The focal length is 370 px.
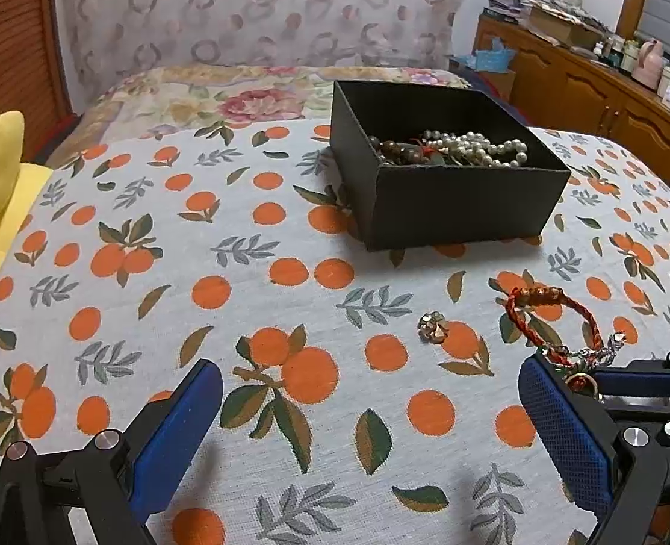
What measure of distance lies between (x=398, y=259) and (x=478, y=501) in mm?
135

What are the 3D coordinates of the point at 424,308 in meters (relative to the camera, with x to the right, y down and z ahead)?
(0.046, 0.018, 0.186)

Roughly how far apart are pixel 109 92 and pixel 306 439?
130.3 cm

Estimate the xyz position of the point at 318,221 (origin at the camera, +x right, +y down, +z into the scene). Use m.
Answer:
(-0.010, -0.031, 0.226)

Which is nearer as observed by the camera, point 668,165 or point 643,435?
point 643,435

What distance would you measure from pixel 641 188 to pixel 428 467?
40.4 centimetres

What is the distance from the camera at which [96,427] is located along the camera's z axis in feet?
0.422

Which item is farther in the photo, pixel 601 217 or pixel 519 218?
pixel 601 217

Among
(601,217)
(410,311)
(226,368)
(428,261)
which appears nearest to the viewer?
(226,368)

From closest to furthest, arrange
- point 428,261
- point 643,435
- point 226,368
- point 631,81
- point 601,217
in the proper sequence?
1. point 643,435
2. point 226,368
3. point 428,261
4. point 601,217
5. point 631,81

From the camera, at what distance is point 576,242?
23.1 cm

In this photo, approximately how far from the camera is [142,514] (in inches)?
2.36

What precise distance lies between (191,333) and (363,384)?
3.31 inches

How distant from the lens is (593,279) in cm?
20.7

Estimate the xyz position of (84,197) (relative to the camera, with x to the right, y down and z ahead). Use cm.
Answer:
(-19.3, -5.4, 23.2)

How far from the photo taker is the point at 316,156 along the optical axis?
27.8cm

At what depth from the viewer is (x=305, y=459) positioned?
13.2 cm

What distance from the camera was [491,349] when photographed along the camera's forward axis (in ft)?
0.557

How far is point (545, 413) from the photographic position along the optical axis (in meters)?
0.088

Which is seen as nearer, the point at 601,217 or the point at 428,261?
the point at 428,261

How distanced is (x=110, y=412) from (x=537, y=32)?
2.127 meters

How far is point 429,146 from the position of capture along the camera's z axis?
28.2 cm

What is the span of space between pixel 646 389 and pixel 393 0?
217.7 centimetres
